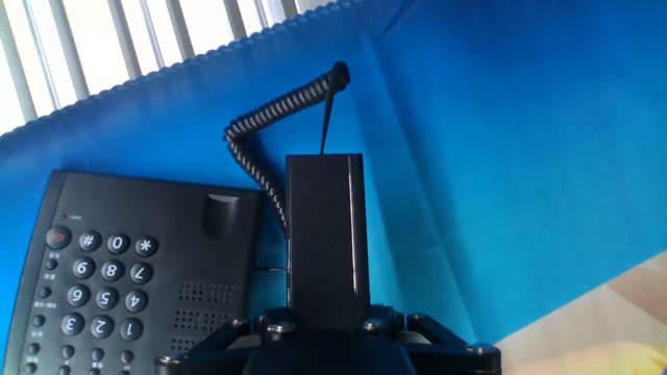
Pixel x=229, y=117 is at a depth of 335 millimetres.
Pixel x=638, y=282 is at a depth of 348 millimetres.
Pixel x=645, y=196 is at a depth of 347 millimetres.
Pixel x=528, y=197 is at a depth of 345 millimetres.
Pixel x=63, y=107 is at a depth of 334 millimetres.
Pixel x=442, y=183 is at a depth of 343 millimetres.
